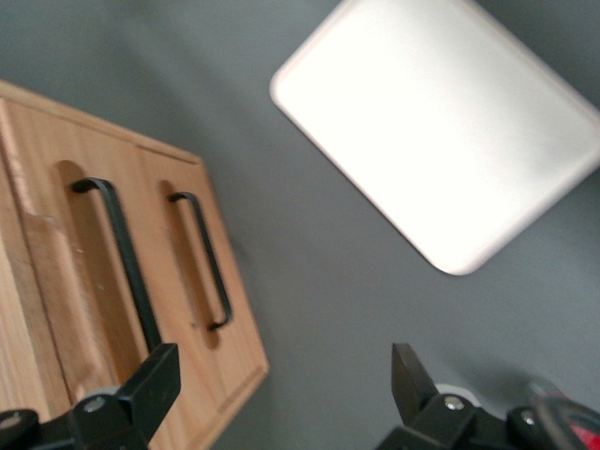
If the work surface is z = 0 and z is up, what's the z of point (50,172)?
294 mm.

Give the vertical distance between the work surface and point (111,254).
260 mm.

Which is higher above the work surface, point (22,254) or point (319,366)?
Point (22,254).

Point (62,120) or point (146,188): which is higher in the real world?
Point (62,120).

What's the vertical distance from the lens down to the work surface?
520 mm.

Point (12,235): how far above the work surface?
330 mm.

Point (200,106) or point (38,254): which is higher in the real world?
Point (38,254).

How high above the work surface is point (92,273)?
284 mm.

